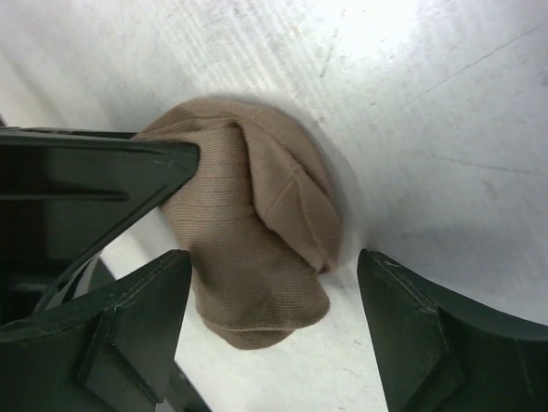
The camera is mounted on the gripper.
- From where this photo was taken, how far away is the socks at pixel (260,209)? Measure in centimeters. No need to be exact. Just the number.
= 14
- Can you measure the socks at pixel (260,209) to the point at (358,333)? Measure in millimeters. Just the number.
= 86
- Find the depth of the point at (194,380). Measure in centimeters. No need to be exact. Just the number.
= 40
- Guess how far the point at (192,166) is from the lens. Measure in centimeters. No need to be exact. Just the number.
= 15
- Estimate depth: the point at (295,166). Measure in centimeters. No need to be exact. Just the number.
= 13
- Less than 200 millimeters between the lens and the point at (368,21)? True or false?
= true
